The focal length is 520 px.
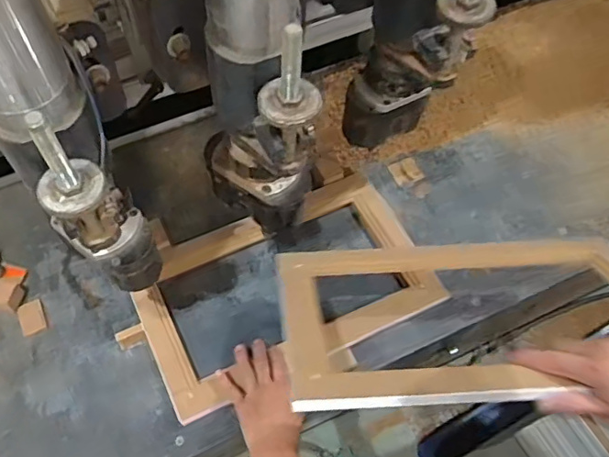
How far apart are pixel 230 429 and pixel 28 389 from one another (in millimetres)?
295

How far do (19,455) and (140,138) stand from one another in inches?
23.11

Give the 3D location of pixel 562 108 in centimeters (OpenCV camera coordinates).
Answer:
(51.8, -23.9, 112.1)

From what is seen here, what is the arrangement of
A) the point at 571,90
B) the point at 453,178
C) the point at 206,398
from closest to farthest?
the point at 206,398, the point at 453,178, the point at 571,90

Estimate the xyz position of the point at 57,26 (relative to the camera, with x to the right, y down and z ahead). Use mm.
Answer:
(-199, -161, 413)

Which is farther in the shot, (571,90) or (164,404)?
(571,90)

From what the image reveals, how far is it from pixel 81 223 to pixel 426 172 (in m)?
0.643

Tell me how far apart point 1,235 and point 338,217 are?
0.557m

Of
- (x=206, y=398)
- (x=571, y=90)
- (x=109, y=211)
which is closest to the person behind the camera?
(x=109, y=211)

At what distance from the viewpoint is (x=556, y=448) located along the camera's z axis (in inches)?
32.99

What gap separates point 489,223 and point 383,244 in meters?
0.188

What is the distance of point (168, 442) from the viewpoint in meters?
0.676

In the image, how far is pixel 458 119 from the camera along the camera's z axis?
1025mm

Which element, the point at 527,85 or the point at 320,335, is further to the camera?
the point at 527,85

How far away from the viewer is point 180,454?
0.669 meters

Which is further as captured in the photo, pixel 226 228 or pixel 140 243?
pixel 226 228

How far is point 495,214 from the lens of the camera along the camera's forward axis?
913mm

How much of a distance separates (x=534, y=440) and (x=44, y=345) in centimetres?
80.7

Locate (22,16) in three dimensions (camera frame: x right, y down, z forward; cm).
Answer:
(-20.0, -14.9, 36.4)

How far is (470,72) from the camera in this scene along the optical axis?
1.062 meters

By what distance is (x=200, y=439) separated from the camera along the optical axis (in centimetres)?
67.3

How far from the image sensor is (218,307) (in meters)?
0.784

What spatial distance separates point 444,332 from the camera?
80.4cm
